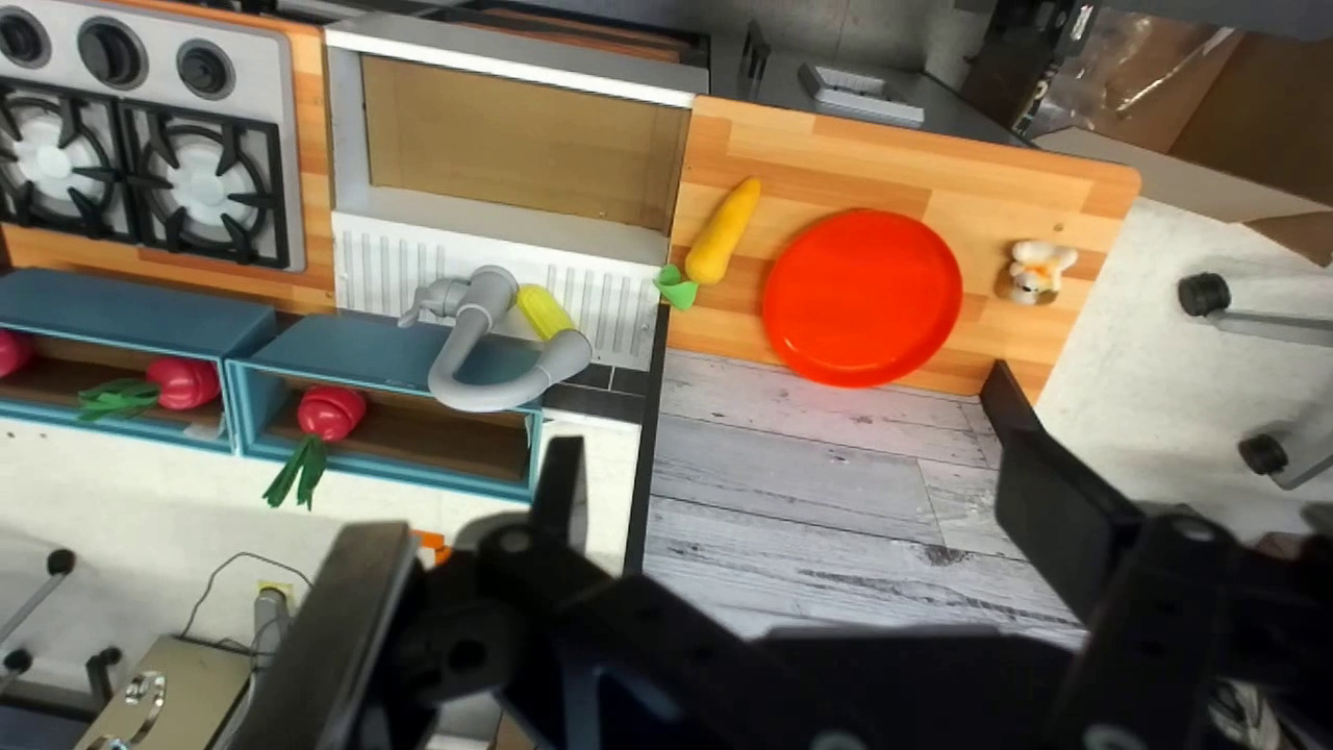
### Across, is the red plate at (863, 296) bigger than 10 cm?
yes

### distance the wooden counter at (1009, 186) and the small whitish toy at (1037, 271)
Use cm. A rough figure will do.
Roughly 8 cm.

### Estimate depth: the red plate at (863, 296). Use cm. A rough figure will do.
Estimated at 72 cm.

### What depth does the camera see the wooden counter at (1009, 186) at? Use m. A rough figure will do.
Its depth is about 0.67 m.

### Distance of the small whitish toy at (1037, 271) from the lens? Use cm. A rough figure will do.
The small whitish toy at (1037, 271) sits about 69 cm away.

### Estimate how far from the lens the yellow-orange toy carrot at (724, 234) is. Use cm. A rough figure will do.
66 cm.

